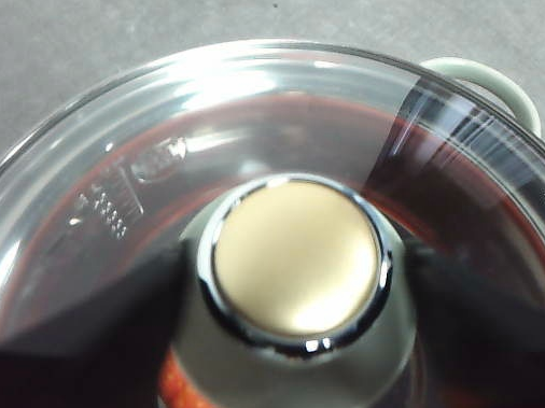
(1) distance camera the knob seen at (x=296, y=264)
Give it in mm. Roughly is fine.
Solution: Approx. 116mm.
